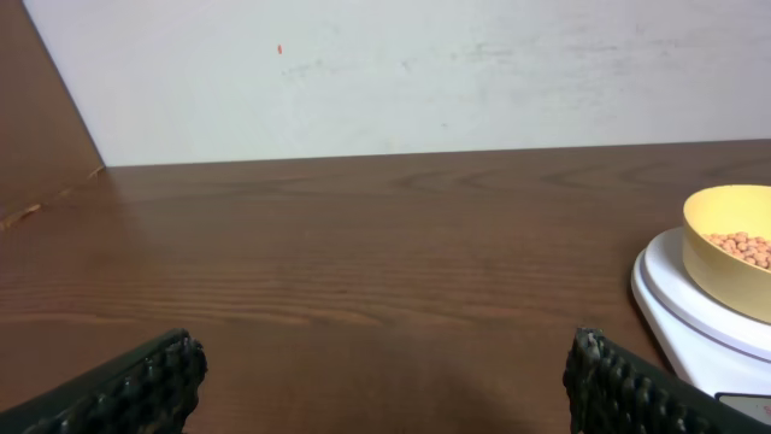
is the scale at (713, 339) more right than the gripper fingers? yes
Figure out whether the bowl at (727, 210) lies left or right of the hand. right
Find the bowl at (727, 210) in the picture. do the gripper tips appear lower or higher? lower
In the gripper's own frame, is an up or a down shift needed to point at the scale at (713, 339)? down
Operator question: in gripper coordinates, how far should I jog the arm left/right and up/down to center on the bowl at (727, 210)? right by 26.3 cm, then down by 5.5 cm
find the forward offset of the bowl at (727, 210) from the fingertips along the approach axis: roughly 20.1 cm
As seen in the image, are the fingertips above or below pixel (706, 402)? above
